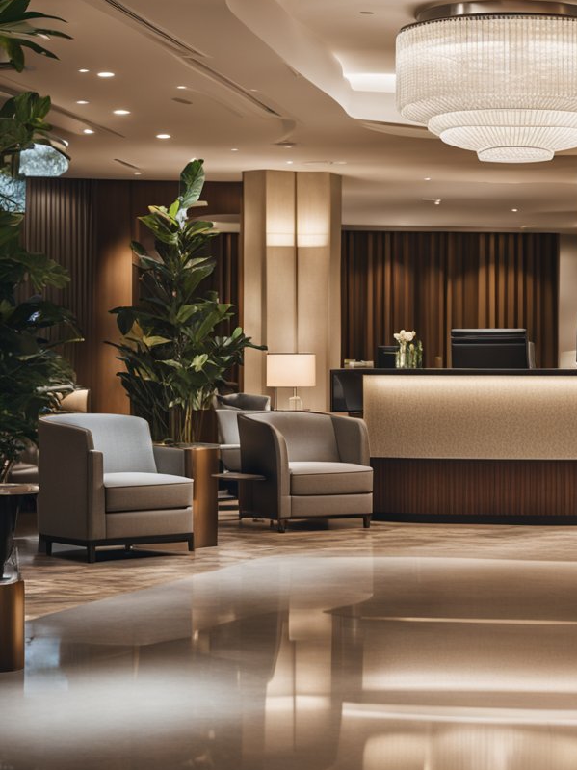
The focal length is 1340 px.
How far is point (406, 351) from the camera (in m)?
11.156
